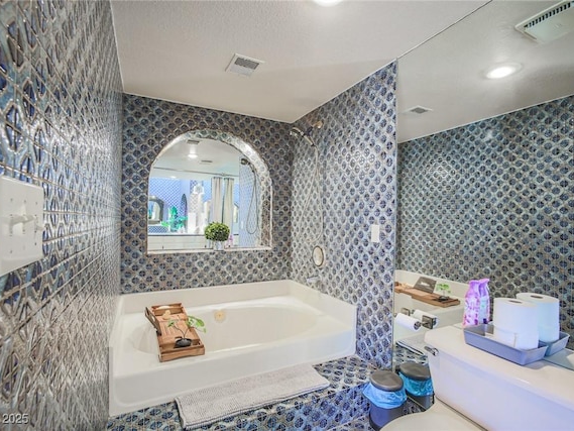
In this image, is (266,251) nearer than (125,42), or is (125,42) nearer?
(125,42)

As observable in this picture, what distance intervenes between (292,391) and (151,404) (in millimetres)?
792

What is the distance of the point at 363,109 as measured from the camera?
89.1 inches

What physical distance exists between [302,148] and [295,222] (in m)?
0.80

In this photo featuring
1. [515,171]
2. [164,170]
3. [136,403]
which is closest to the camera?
[515,171]

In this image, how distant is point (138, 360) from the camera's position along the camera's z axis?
1786 mm

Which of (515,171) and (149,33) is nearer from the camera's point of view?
(515,171)

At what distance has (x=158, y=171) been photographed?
5.18 m

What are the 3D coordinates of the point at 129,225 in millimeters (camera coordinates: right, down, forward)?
(-1405, 91, 2658)

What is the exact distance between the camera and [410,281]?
1929mm

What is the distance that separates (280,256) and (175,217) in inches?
104

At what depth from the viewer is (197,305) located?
285cm

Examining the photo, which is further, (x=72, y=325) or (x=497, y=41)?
(x=497, y=41)

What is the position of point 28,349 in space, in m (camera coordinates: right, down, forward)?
(-0.44, 0.23, 0.51)

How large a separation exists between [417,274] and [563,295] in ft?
2.56

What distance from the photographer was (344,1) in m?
1.46

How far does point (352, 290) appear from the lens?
2.35m

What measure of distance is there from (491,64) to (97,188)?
2039 millimetres

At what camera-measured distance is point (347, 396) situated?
1.81m

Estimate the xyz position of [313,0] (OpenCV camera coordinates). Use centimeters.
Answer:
(13, -107, 145)

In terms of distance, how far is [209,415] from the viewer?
5.01 ft

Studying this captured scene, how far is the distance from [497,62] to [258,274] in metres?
2.61

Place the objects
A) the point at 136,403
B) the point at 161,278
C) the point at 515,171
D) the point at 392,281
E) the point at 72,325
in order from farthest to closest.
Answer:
the point at 161,278, the point at 392,281, the point at 136,403, the point at 515,171, the point at 72,325
